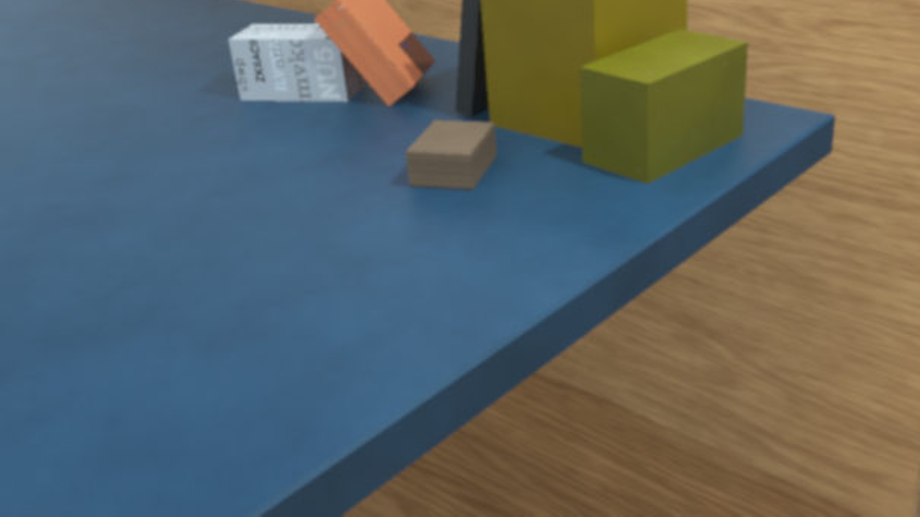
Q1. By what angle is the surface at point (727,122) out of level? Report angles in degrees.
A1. 90 deg

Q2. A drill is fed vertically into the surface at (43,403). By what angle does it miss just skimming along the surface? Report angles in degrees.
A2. 90 deg

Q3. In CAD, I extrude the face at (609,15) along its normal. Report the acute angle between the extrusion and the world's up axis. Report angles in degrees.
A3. 90 deg

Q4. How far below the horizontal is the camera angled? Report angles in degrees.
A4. 29 deg

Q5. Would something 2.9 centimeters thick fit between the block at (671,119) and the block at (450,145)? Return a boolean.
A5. true

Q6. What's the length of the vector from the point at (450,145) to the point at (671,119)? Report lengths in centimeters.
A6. 13.3 centimeters

